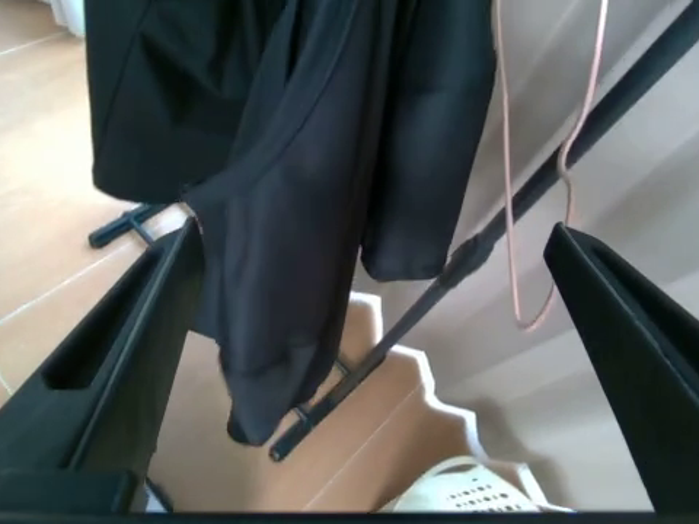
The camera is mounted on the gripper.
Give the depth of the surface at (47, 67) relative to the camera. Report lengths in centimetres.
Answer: About 145.0cm
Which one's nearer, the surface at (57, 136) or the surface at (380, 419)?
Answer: The surface at (380, 419)
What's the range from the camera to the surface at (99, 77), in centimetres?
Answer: About 44.6cm
